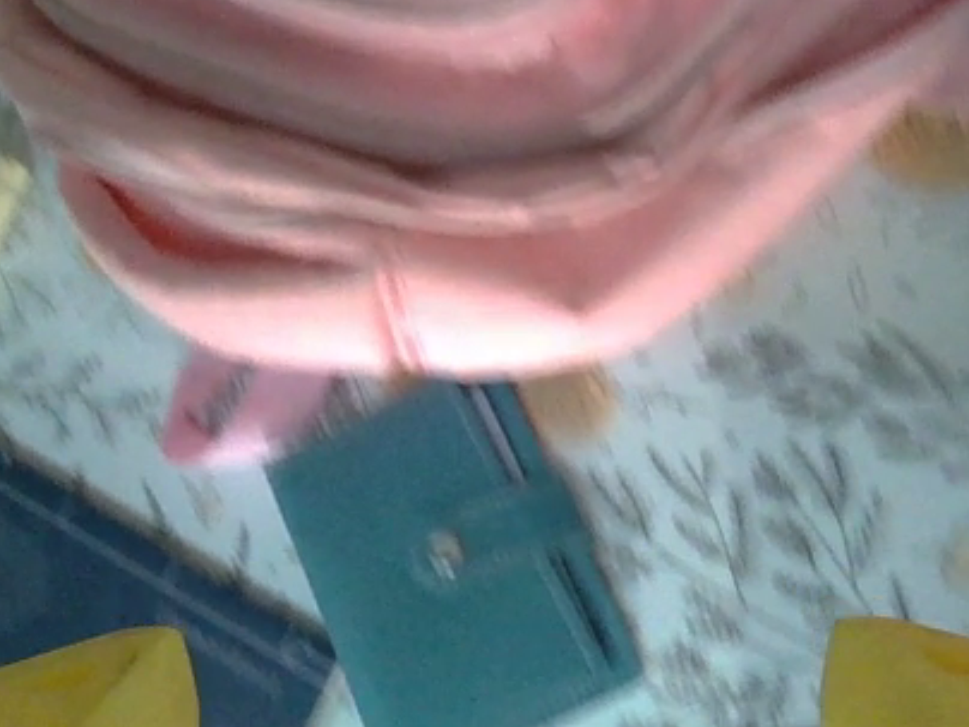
Question: Suppose the picture is shown in a mirror. Does the dark blue book @ column 10, row 577 then appear on the right?
Answer: yes

Question: Would the claim 'the dark blue book @ column 10, row 577 sits to the left of the teal wallet @ column 454, row 577 from the camera's view' be a mistake?
Answer: no

